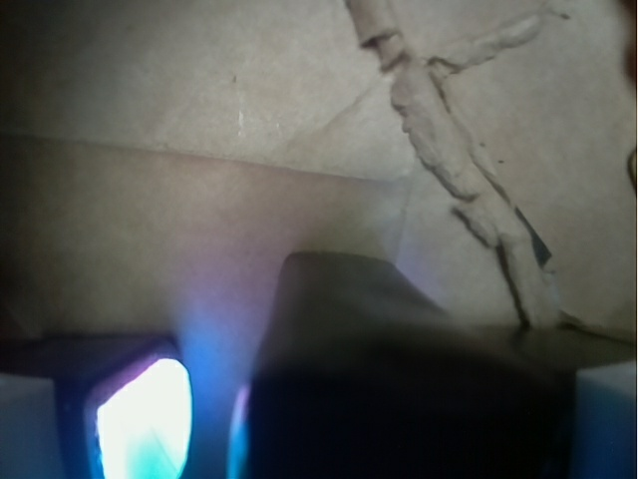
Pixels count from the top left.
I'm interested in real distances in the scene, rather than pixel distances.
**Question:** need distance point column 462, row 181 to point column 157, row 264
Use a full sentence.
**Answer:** Measured in 3D, the distance from point column 462, row 181 to point column 157, row 264 is 57 mm.

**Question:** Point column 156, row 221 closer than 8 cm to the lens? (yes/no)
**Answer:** Yes

